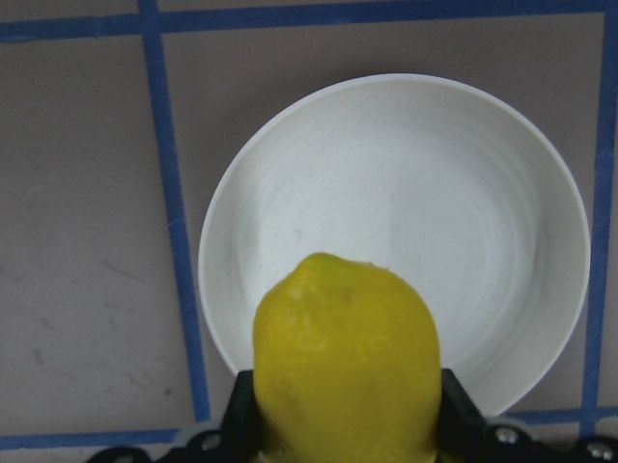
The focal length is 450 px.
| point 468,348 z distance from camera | 259 millimetres |
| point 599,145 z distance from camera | 239 millimetres |
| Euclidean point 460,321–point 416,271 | 40 millimetres |
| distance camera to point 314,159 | 235 millimetres |
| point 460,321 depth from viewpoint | 258 millimetres |
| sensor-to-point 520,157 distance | 226 millimetres |
